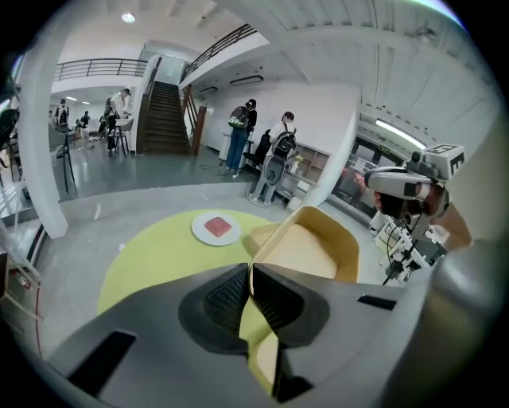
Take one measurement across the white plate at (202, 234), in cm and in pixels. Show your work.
Physical size: about 14.9 cm
Opposite edges: (192, 228), (240, 228)
Size in the image = 240 - 192 = 48 px
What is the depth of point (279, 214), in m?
2.07
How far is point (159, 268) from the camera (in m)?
0.20
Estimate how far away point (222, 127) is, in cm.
370.1
